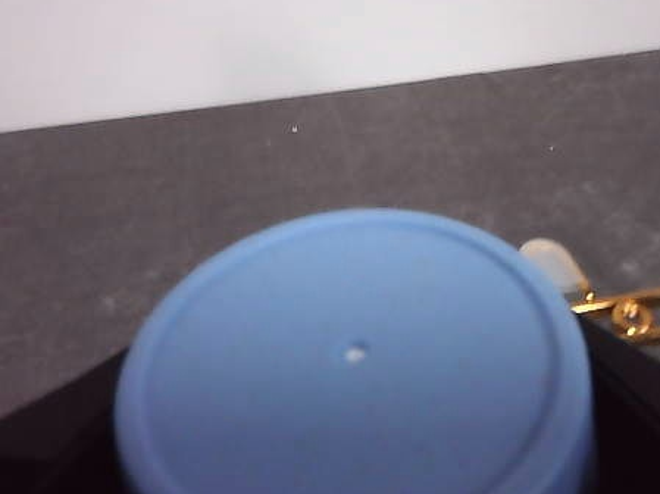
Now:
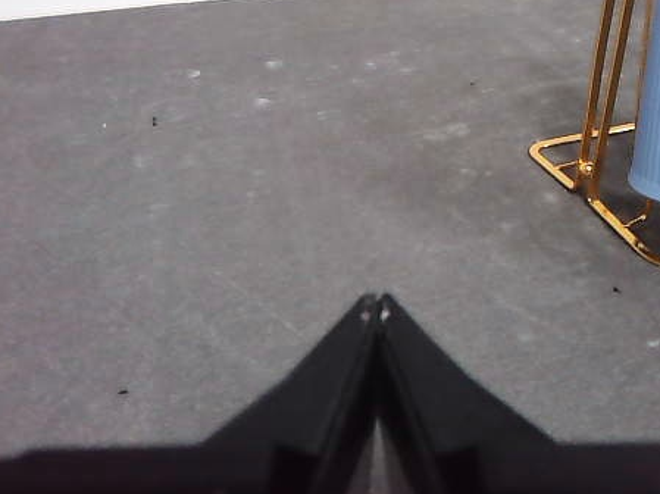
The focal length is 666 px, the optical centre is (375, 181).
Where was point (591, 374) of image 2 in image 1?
out of view
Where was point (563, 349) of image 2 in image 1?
out of view
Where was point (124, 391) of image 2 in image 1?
out of view
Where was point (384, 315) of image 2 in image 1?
on the gripper
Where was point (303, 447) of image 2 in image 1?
on the gripper
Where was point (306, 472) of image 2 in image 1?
on the gripper
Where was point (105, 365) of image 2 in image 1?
out of view
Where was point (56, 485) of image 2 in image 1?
on the gripper
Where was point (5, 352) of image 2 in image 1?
out of view
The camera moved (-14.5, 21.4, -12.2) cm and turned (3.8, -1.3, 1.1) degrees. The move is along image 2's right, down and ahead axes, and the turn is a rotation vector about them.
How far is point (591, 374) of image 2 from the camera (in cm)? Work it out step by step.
In image 1: out of view, so can't triangulate
Depth ≈ 26.5 cm
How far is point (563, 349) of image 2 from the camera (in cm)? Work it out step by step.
In image 1: out of view, so can't triangulate
Depth ≈ 27.6 cm
